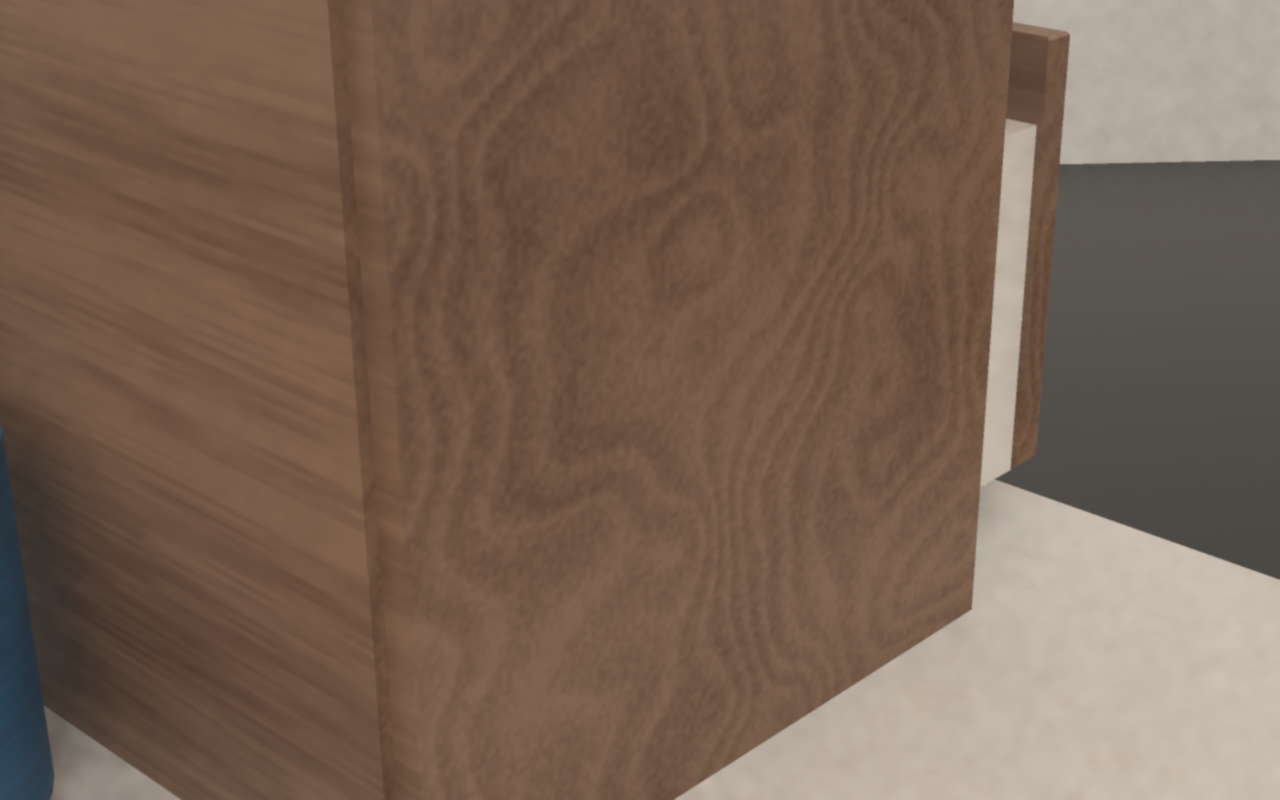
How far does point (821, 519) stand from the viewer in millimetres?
520

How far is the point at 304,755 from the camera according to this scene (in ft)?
1.494

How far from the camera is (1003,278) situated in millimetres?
609

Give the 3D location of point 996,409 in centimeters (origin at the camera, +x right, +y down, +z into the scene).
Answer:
(11.5, 0.3, 62.8)

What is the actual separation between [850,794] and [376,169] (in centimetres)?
22.3

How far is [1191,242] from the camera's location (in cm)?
362.4

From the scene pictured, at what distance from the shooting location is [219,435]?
43.9 cm

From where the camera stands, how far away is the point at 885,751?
20.67 inches

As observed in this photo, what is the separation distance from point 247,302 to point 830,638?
20.4cm

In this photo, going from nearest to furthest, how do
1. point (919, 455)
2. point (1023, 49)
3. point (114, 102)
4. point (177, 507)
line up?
1. point (114, 102)
2. point (177, 507)
3. point (919, 455)
4. point (1023, 49)

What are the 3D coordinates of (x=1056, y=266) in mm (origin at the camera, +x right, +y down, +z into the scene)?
(749, -240, 3508)

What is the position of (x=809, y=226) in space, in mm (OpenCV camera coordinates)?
(42, -43, 481)

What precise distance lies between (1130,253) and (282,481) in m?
3.304

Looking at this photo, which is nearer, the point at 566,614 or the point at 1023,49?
the point at 566,614

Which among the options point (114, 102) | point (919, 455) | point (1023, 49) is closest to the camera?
point (114, 102)

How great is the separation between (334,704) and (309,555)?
0.036 metres

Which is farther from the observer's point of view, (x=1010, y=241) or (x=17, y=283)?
(x=1010, y=241)

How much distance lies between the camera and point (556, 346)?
0.425 meters

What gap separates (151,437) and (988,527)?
0.297m

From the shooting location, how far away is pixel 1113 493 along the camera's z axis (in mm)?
2665

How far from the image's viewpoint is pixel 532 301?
1.364ft

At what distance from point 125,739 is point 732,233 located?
0.213 m
